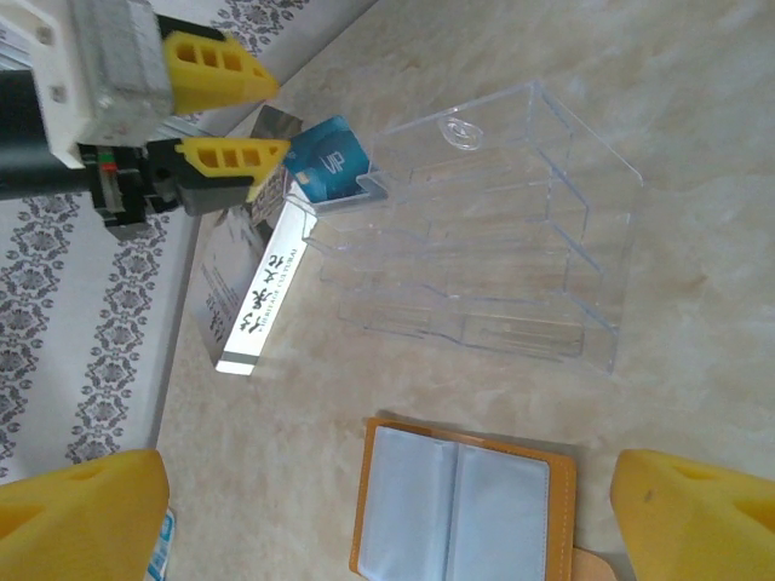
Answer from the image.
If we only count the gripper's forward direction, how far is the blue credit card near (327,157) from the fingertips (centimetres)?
The blue credit card near (327,157): 23 centimetres.

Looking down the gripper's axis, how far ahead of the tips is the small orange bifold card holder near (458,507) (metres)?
0.12 metres ahead.

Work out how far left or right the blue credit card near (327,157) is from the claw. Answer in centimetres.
Roughly 4 centimetres to the left for the blue credit card near (327,157).

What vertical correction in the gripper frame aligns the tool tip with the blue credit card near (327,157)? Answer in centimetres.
The up/down move of the end effector in its own frame that lines it up with the blue credit card near (327,157) is 2 centimetres up.

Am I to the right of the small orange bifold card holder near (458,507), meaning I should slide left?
No

